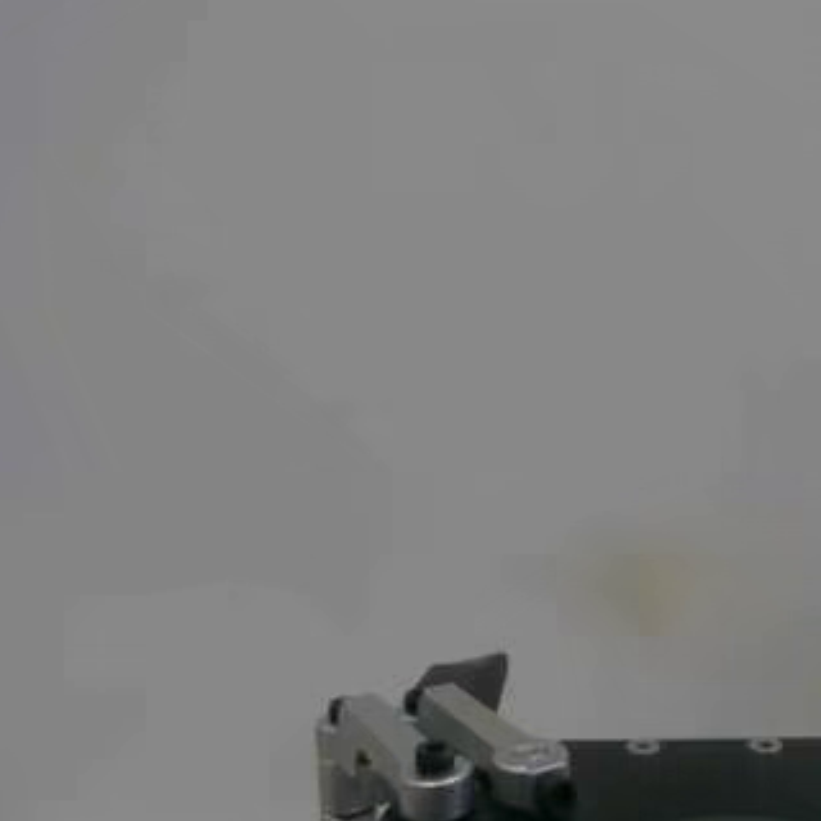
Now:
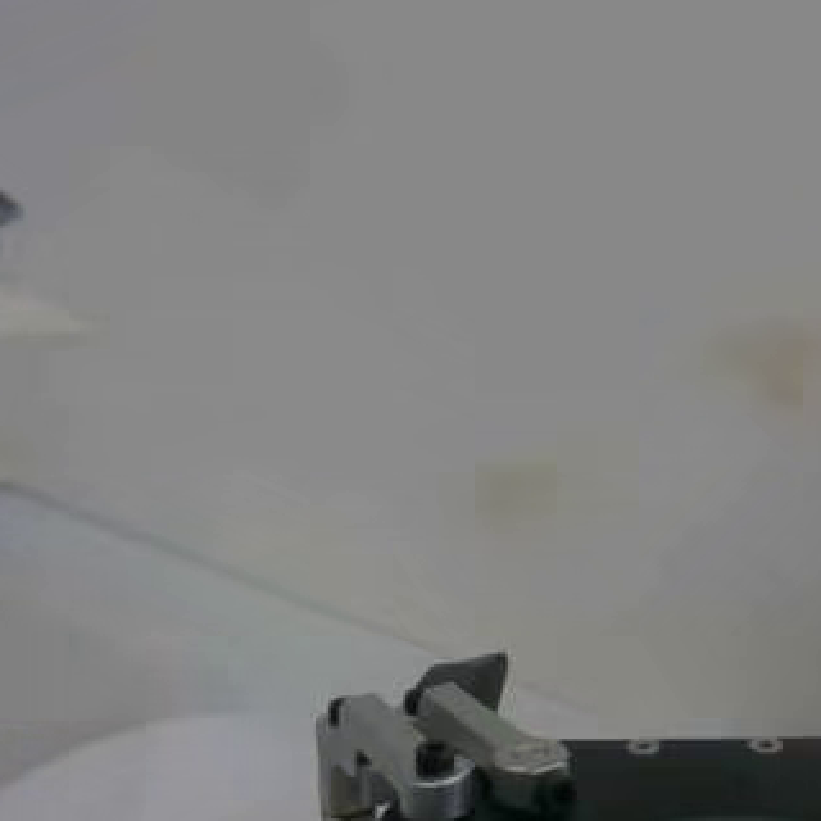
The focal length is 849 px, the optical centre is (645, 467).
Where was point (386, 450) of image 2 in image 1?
[207, 740]
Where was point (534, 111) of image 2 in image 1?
[336, 368]
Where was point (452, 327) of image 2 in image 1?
[270, 596]
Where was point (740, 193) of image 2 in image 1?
[556, 420]
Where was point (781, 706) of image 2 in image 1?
out of view
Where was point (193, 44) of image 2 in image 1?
out of view
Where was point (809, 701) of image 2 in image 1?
out of view
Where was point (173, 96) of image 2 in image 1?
out of view
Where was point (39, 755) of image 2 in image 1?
out of view
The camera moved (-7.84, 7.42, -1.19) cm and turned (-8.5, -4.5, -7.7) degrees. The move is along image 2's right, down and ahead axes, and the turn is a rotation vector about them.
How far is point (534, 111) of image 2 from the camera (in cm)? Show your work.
Match in image 1: (336, 368)
Lens distortion: small
Without the rotation = (336, 368) rotated by (8.5, 4.5, 7.7) degrees = (425, 205)
Disparity in x = 425 - 534 = -109 px
Pixels from centre = 425 - 645 = -220 px
Depth = (focal length * move right - pixels from centre * move ahead) / disparity = (849 * (-7.84) - (-220) * (-1.19)) / (-109) = (-6656.16 - 261.8) / (-109) = -6917.96 / (-109) = 63.5 cm
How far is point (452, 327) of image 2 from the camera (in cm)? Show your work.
Match in image 1: (270, 596)
Lens distortion: small
Without the rotation = (270, 596) rotated by (8.5, 4.5, 7.7) degrees = (344, 422)
Disparity in x = 344 - 452 = -108 px
Pixels from centre = 344 - 645 = -301 px
Depth = (focal length * move right - pixels from centre * move ahead) / disparity = (849 * (-7.84) - (-301) * (-1.19)) / (-108) = (-6656.16 - 358.19) / (-108) = -7014.35 / (-108) = 64.9 cm
